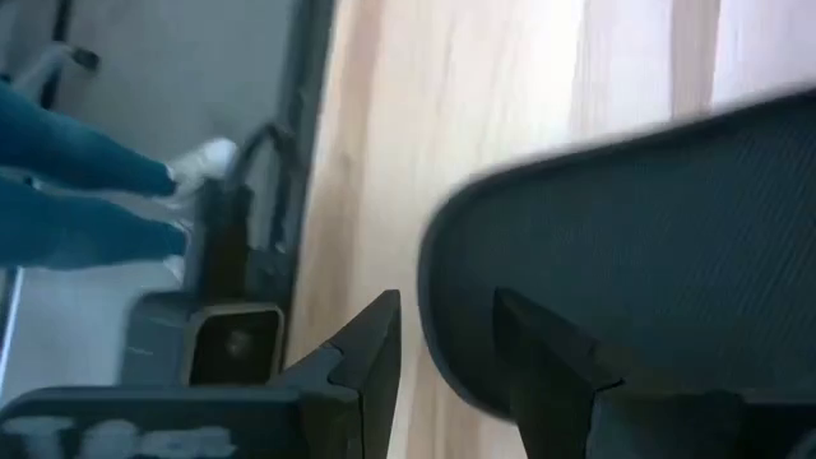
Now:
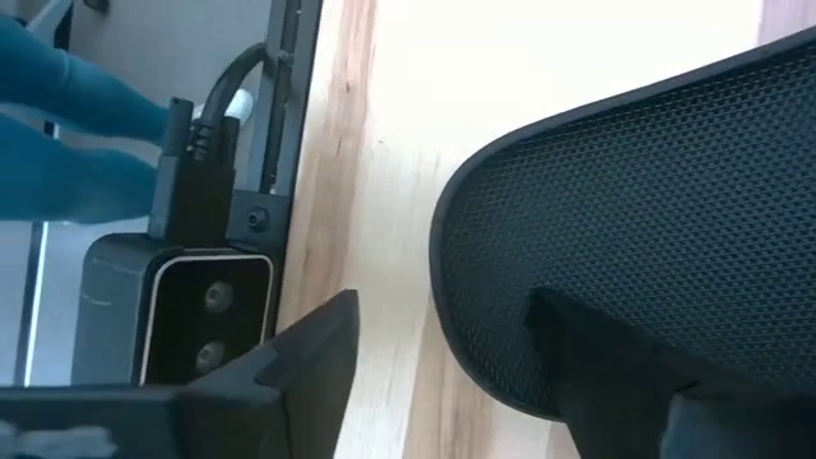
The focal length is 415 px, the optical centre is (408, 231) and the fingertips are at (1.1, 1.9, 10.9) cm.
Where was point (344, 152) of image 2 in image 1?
[345, 214]
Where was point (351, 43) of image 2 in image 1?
[349, 124]
